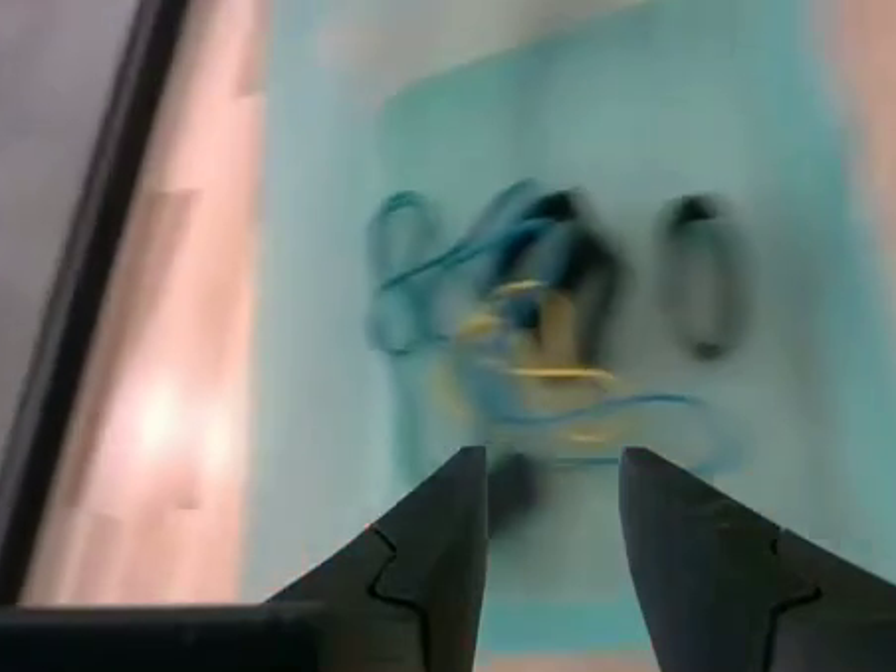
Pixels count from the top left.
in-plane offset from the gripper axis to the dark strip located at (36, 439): left by 24 centimeters and down by 9 centimeters
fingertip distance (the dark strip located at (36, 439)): 32 centimeters
